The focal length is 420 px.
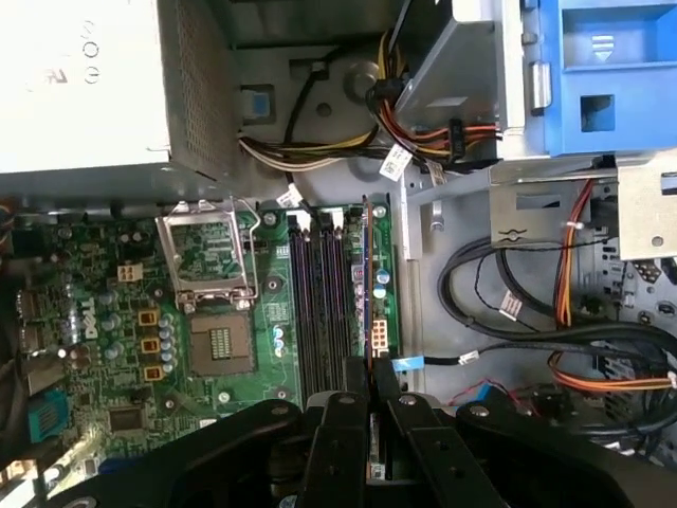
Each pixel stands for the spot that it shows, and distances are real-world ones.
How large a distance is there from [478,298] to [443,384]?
6.7 centimetres

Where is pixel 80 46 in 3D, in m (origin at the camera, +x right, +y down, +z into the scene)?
(-0.079, -0.065, 0.127)

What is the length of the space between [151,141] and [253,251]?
13.4cm

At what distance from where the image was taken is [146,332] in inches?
10.75

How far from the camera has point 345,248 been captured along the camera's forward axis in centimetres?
27.5

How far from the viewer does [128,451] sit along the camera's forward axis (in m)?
0.279

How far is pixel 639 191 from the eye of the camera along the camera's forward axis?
5.36 inches

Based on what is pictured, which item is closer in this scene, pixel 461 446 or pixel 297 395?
pixel 461 446

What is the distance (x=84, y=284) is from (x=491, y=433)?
26.6cm

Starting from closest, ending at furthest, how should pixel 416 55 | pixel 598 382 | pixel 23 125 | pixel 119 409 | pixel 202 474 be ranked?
pixel 202 474, pixel 23 125, pixel 416 55, pixel 598 382, pixel 119 409

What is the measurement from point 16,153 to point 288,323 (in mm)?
181

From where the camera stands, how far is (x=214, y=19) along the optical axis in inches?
8.43

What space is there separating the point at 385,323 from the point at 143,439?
18.1 cm

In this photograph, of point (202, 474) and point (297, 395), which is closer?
point (202, 474)

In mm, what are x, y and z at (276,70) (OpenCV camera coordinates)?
(-42, -125, 276)

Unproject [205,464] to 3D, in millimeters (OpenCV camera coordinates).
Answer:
(-28, 44, 88)

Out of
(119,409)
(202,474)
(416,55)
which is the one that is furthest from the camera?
(119,409)

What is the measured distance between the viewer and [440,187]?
201 millimetres

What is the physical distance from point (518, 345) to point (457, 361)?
4.2 cm

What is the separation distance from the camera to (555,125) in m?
0.128

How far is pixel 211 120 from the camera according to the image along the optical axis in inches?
7.40

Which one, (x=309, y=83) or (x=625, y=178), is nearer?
(x=625, y=178)

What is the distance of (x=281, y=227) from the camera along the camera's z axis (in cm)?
27.5
